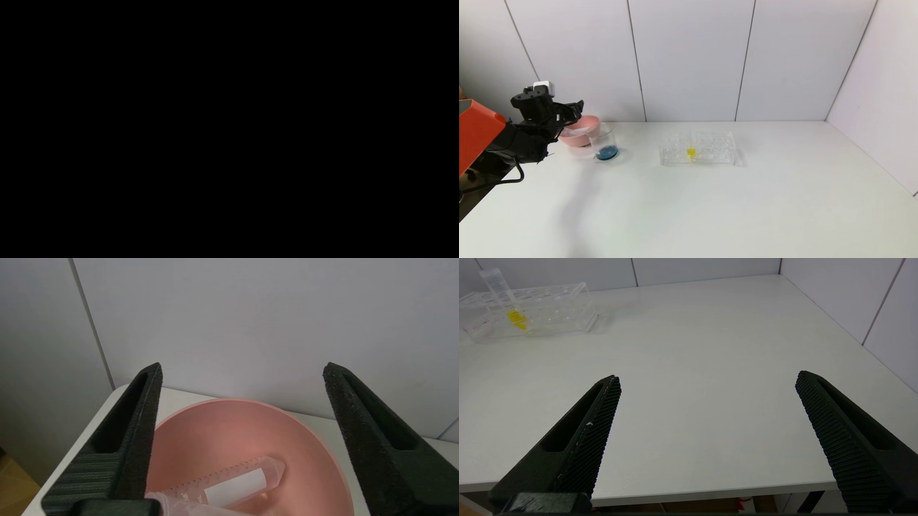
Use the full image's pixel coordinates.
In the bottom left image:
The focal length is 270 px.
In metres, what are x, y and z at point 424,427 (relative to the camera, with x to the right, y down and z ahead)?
(0.219, 0.045, 0.302)

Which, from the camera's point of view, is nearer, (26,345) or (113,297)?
(113,297)

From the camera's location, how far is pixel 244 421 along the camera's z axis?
0.780 ft

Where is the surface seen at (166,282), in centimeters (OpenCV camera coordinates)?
(-5.6, -9.4, 23.4)

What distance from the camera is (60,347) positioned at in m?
0.320

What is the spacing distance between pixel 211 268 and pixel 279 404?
17.5 centimetres

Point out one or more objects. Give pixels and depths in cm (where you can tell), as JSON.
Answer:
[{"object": "clear tube", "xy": [230, 488]}, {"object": "pink bowl", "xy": [316, 446], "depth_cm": 20.6}]

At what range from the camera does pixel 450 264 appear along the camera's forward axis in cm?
18.6

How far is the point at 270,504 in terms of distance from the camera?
23.1cm

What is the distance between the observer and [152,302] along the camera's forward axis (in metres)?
0.252

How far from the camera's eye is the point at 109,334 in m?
0.291

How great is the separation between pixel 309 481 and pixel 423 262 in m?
0.181

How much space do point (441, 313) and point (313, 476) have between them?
164 millimetres

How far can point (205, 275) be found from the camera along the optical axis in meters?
0.225

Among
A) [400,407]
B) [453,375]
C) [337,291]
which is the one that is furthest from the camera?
[400,407]

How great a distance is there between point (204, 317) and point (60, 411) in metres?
0.333

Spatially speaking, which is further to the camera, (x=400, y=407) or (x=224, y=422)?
(x=400, y=407)

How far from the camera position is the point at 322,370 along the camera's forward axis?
0.275 meters
